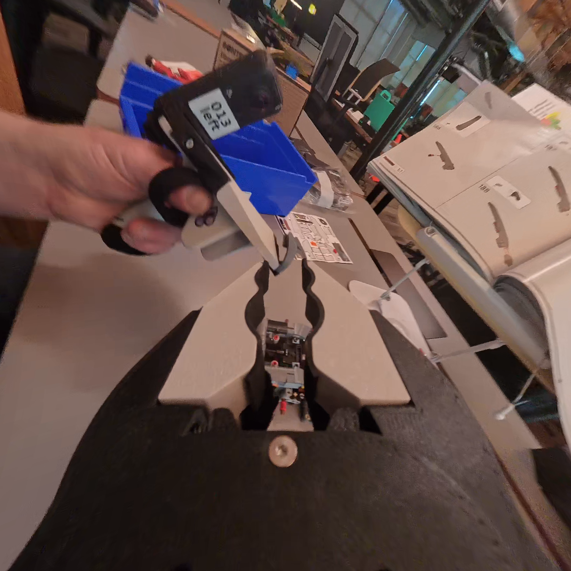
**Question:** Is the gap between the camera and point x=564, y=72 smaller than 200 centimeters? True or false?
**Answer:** False

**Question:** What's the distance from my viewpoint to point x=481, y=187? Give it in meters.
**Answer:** 0.319 meters

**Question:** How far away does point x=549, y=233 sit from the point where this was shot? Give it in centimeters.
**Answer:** 29.0 centimeters

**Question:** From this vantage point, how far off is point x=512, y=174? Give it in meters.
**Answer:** 0.313 meters

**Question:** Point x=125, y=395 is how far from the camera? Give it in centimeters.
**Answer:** 6.4 centimeters

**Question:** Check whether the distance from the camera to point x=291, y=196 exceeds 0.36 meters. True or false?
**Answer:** True

